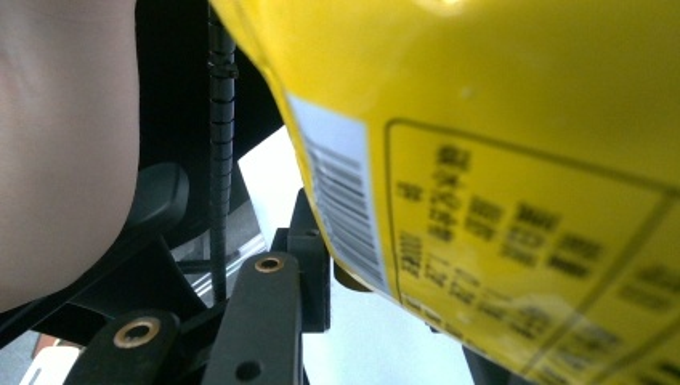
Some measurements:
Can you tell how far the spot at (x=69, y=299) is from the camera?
Approximately 28.2 cm.

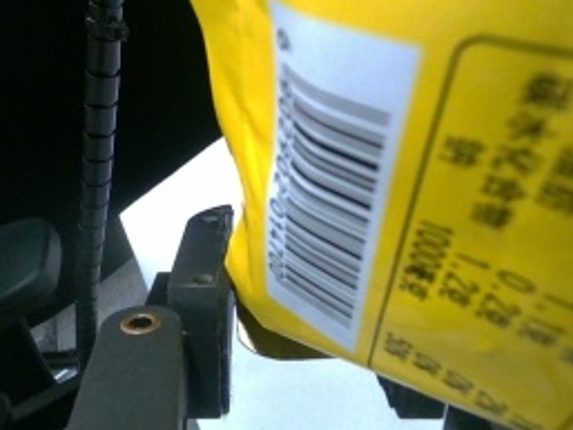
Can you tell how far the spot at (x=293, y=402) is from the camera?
Approximately 24.5 cm.

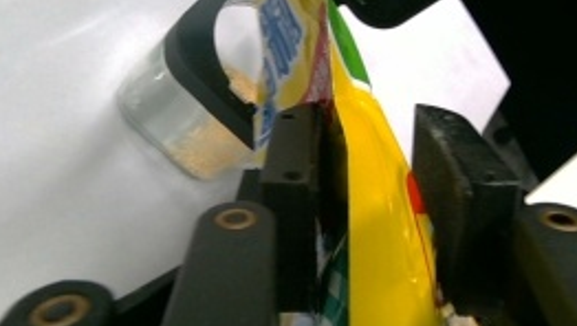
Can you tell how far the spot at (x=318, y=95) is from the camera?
Approximately 11.2 cm.

